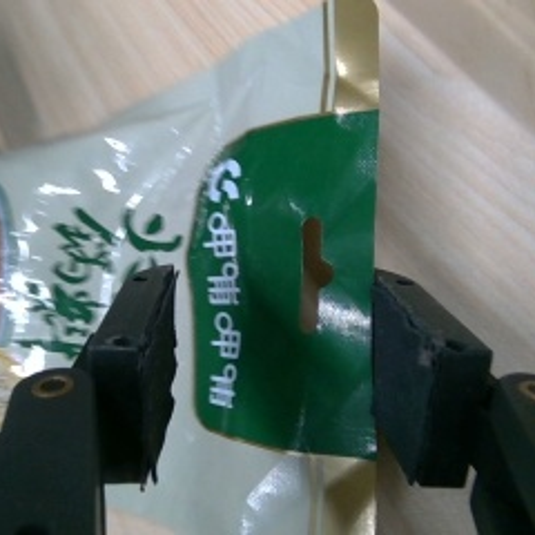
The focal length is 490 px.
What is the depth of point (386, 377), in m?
0.08
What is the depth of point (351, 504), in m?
0.11
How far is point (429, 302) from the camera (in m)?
0.08
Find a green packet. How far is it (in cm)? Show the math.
Pixel: (281, 228)
Endpoints: (281, 448), (283, 123)
Size in the image = √((283 - 281)² + (448 - 123)²) = 325 px
Physical size ≈ 7.8 cm
Depth = focal length × physical size / size in the image = 490 × 7.8 / 325 = 11.8 cm
